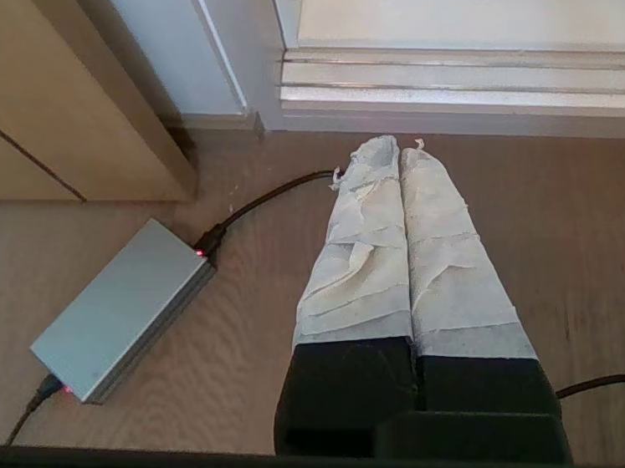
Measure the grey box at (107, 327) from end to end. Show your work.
Real size: about 21.2 cm
Endpoints: (60, 380), (184, 242)
Apparent size = sqrt((184 - 60)^2 + (380 - 242)^2) = 186 px
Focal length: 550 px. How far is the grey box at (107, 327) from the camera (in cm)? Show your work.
Distance from the camera = focal length * real size / apparent size = 550 * 21.2 / 186 = 62.7 cm
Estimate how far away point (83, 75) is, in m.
0.479
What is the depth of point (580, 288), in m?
0.706
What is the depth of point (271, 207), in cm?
77.2
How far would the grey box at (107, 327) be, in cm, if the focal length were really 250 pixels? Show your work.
Distance from the camera = focal length * real size / apparent size = 250 * 21.2 / 186 = 28.5 cm
